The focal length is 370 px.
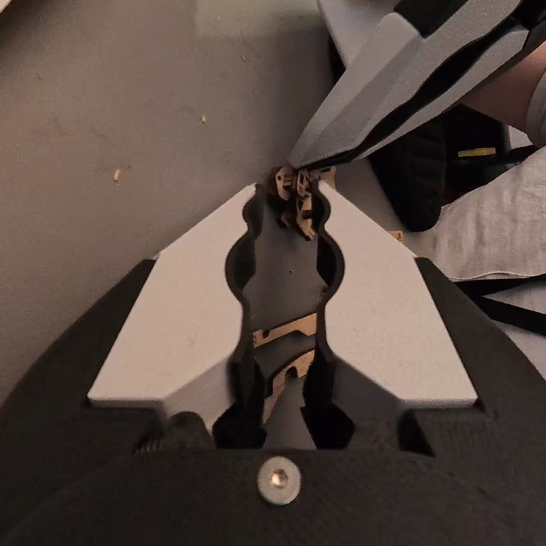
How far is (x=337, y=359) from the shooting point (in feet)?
0.24

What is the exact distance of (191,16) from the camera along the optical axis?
12.7cm

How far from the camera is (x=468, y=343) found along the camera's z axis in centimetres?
7.4

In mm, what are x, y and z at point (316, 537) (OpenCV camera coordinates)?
(5, 31, 50)

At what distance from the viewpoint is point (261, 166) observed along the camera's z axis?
15.6cm

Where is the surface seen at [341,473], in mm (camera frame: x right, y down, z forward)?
(9, 26, 55)

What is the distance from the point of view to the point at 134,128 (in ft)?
0.36

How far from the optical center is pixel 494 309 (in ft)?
1.00

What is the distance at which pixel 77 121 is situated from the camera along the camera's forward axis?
9.8 centimetres

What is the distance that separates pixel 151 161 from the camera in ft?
0.38

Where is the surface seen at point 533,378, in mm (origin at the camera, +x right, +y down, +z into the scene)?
(47, 18, 68)

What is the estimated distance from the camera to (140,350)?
76 millimetres
